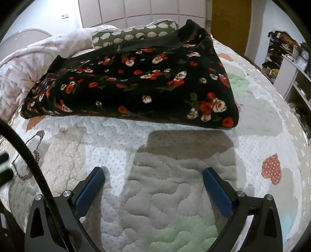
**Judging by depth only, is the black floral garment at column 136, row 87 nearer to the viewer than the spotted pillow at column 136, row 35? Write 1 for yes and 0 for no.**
1

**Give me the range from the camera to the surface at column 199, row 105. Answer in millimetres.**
102 millimetres, roughly.

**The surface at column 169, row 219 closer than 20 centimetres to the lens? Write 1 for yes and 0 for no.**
1

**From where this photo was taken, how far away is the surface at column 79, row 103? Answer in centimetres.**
Its depth is about 11.7 centimetres.

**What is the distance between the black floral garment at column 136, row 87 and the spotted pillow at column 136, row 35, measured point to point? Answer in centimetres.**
Roughly 47.8 centimetres.

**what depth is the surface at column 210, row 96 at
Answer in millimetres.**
Close to 100 millimetres.

